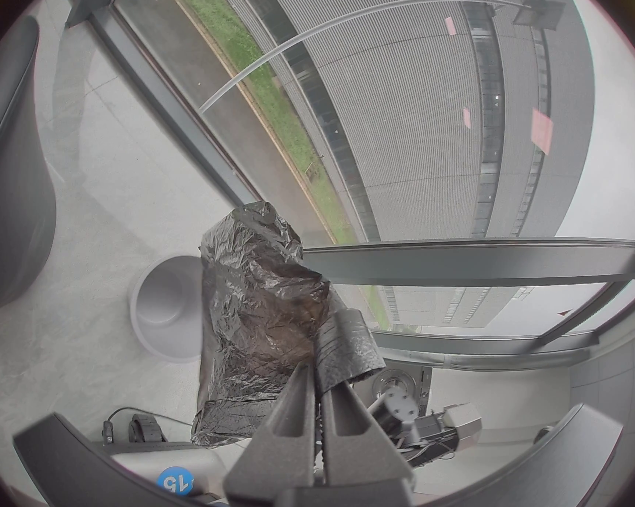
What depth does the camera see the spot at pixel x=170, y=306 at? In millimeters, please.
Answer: Around 465 millimeters
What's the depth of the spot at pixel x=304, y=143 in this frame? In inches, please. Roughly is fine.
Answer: Around 21 inches
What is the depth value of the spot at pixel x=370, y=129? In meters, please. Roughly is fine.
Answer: Around 0.44 meters
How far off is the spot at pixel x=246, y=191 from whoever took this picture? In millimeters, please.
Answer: Around 691 millimeters
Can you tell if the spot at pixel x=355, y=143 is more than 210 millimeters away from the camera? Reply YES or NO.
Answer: YES
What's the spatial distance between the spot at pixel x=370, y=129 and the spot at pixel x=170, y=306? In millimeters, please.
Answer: Around 755 millimeters
